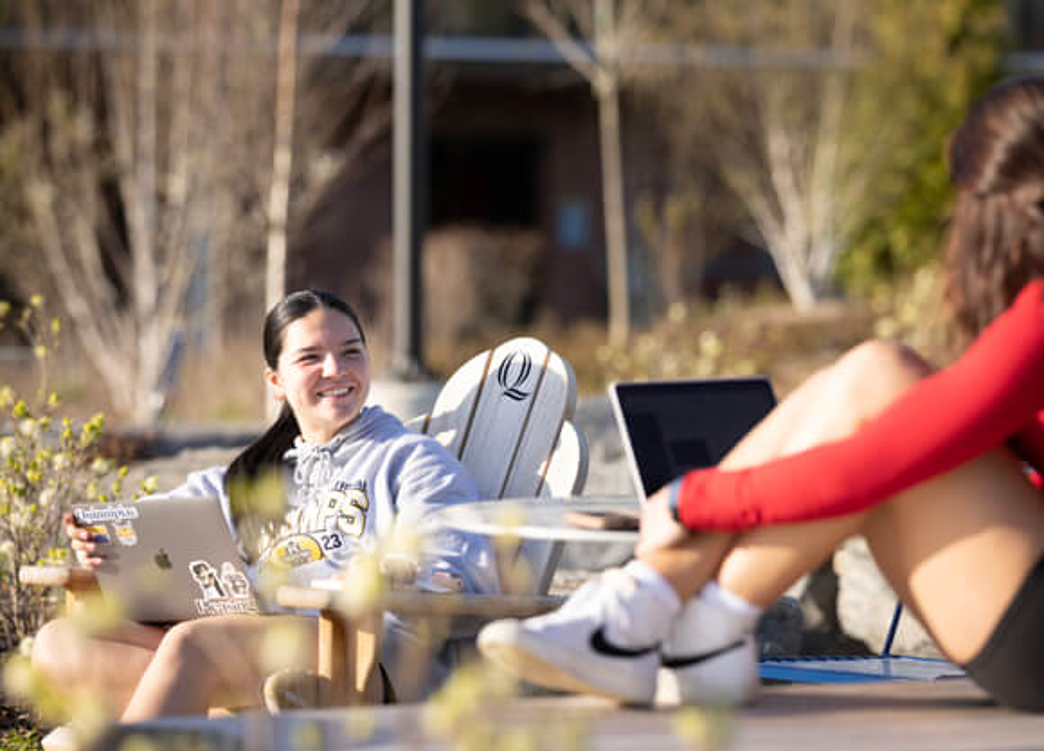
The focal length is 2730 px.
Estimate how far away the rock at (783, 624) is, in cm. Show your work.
Opposite edges: (780, 597), (780, 658)
True size: about 19.8 cm
Apparent size = 658 - 597 = 61 px
Distance = focal length * true size / apparent size = 2730 * 19.8 / 61 = 886.1 cm
